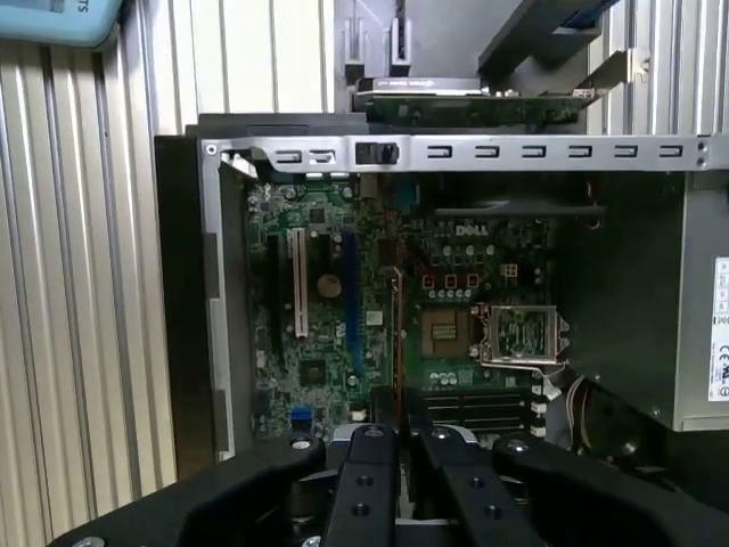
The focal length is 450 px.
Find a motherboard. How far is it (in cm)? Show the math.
Pixel: (378, 290)
Opposite edges: (252, 311), (551, 299)
Apparent size = √((551 − 252)² + (311 − 299)²) = 299 px
Real size ≈ 25.0 cm
Depth = focal length × real size ÷ apparent size = 450 × 25.0 ÷ 299 = 37.6 cm
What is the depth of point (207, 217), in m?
0.212
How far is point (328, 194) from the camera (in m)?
0.363
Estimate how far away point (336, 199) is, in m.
0.364
